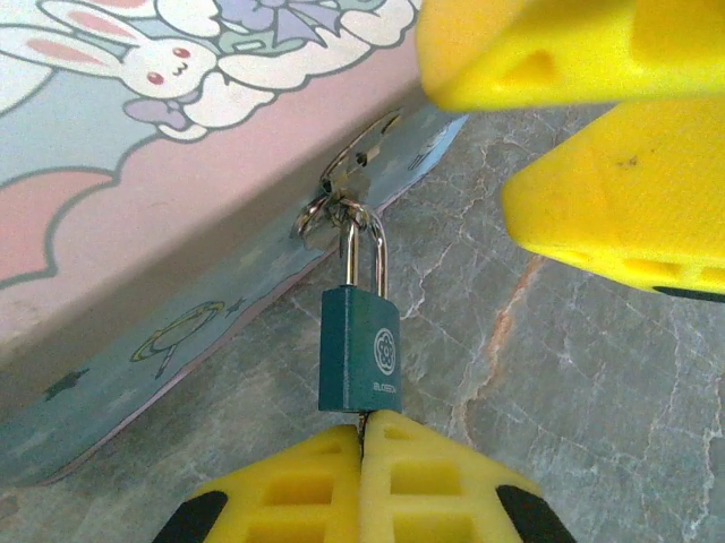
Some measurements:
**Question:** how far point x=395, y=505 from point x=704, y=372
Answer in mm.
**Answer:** 164 millimeters or so.

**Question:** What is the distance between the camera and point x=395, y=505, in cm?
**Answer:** Depth: 6.0 centimeters.

